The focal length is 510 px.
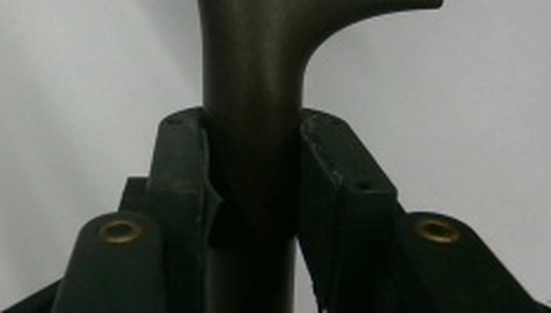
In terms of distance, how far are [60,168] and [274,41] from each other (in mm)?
159

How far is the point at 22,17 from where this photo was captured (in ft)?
0.716

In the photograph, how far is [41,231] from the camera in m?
0.196

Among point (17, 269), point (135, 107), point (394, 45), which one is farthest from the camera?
point (394, 45)

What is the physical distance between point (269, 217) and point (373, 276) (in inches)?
0.79

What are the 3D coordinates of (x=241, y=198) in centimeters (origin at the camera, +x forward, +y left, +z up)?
(8.5, 0.6, -0.7)

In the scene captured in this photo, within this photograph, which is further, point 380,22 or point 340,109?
point 380,22

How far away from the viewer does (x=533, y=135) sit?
0.916ft

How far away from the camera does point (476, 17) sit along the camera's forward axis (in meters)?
0.294

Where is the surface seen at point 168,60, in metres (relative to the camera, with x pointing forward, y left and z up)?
(0.233, 0.050, 0.045)

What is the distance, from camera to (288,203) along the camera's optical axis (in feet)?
0.287

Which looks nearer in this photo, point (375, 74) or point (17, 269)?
point (17, 269)

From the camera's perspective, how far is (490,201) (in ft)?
0.853

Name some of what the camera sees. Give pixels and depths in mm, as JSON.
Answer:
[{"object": "dark comb", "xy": [262, 15], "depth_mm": 74}]

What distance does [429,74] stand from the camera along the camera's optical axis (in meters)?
0.273

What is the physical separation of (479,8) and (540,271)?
142 mm

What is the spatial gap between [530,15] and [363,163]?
276 millimetres

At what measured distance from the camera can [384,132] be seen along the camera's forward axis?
255 mm
